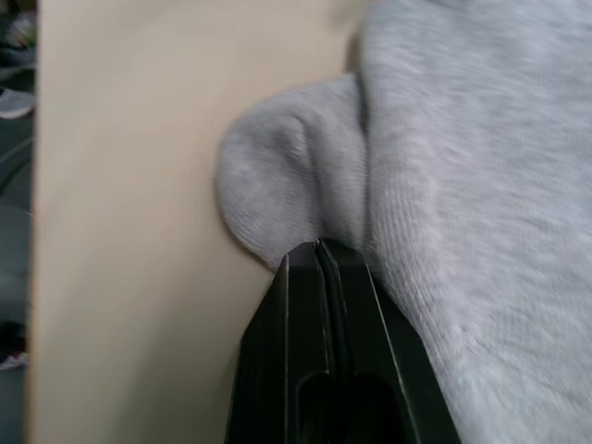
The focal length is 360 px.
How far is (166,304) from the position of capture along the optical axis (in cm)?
9.6

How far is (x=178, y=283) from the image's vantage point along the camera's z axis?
99 mm

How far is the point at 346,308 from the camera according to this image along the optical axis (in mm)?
63

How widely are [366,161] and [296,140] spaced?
0.75 inches

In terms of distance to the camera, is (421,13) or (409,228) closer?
(409,228)

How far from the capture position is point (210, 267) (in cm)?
10.1

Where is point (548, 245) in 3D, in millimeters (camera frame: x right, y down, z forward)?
(60, 6, 85)

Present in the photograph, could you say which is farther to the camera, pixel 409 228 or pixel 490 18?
pixel 490 18

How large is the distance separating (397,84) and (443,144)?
1.9 centimetres

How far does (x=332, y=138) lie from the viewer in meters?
0.089

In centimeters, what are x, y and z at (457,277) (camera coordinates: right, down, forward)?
(3.5, 1.3, 7.8)

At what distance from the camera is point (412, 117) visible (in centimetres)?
8.8

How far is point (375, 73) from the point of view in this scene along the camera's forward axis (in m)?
0.094

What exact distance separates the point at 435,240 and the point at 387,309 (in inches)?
0.80

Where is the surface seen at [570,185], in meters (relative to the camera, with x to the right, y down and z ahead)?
(0.070, -0.009, 0.091)

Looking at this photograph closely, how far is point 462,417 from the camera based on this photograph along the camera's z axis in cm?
6.4

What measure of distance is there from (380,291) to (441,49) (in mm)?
73

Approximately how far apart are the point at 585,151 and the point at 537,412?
2.65 inches

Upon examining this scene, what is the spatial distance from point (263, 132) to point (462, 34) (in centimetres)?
6.4

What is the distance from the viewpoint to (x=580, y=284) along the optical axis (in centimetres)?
8.1
